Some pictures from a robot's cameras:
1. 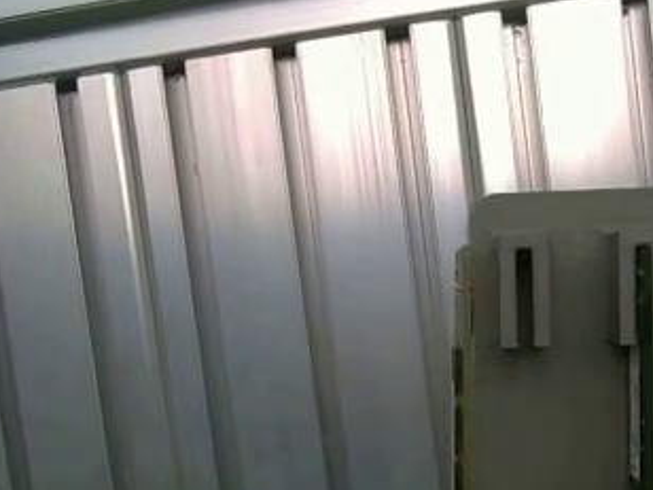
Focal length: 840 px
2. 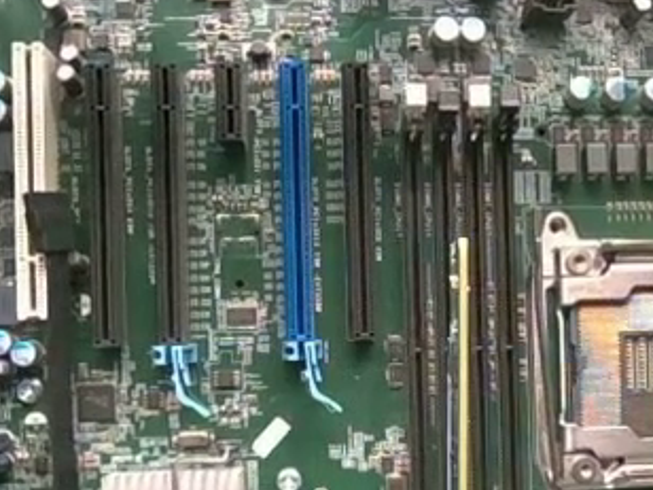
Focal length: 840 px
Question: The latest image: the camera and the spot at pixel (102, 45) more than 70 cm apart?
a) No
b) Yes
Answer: a) No

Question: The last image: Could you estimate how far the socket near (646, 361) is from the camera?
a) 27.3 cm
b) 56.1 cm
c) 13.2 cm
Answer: a) 27.3 cm

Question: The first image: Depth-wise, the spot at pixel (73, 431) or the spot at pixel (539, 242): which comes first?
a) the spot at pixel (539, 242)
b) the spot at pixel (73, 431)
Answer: a) the spot at pixel (539, 242)

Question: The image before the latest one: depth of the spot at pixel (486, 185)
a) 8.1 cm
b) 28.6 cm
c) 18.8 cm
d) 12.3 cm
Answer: b) 28.6 cm

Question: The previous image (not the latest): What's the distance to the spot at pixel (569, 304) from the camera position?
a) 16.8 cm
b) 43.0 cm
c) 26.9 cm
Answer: c) 26.9 cm

